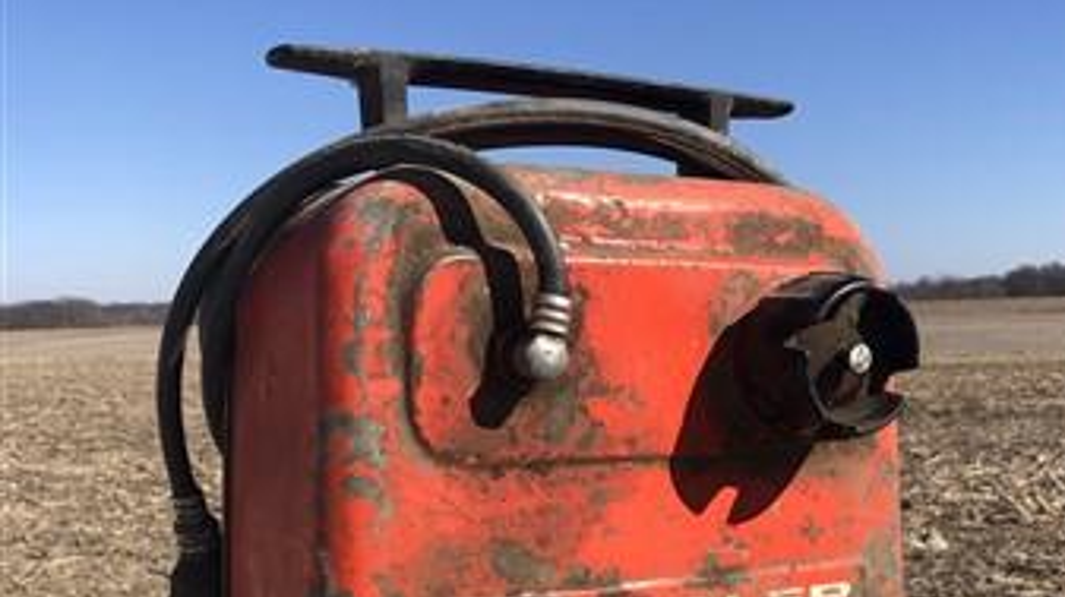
> what depth is the metal carry handle at
106.1 centimeters.
> At what distance from the camera does the black rubber hose appear?
Depth: 98.2 centimeters.
> What's the end-to-end length of the metal carry handle?
Best guess, 25.9 centimeters.
> what depth is the black fuel cap at
Depth: 97.5 centimeters.
> Give your best guess for how wide the black fuel cap is.
Something like 8.5 centimeters.
